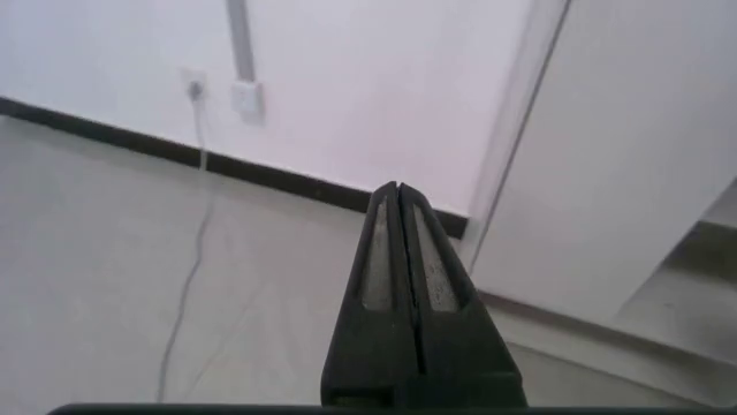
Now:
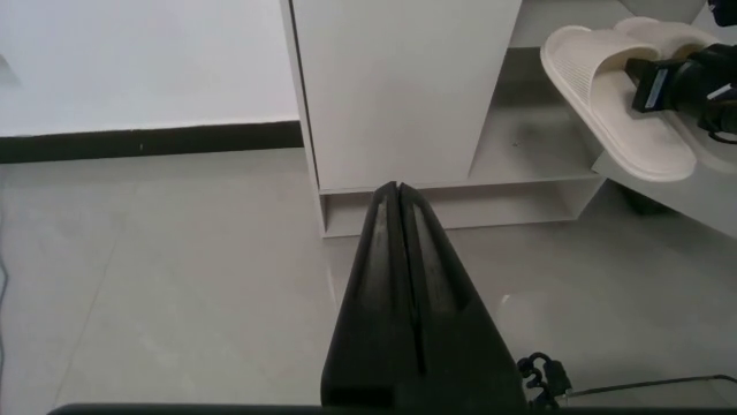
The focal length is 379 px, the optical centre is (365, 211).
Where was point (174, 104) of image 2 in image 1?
[361, 169]
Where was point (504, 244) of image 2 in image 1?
[631, 400]
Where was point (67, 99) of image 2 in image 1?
[287, 144]
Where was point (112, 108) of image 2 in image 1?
[314, 159]
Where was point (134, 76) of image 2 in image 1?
[342, 142]
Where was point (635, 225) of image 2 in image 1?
out of view
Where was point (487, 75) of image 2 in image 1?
[673, 242]
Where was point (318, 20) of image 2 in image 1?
[538, 163]
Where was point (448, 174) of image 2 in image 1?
[596, 312]
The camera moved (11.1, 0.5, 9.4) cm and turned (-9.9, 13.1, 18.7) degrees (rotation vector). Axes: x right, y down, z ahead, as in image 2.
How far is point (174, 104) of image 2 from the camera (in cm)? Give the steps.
In image 1: (361, 169)
Lens distortion: small
Corrected for the turn = (361, 169) rotated by (9.9, -13.1, -18.7) degrees = (247, 118)
Shift in x = 247 - 174 = 73 px
Pixels from centre = 247 - 365 = -118 px
Depth = (focal length * move right - pixels from centre * move ahead) / shift = (379 * 11.1 - (-118) * 9.4) / 73 = (4206.9 - (-1109.2)) / 73 = 5316.1 / 73 = 72.8 cm
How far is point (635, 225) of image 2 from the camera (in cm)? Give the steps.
In image 1: out of view, so can't triangulate
Estimated depth ~ 71.8 cm
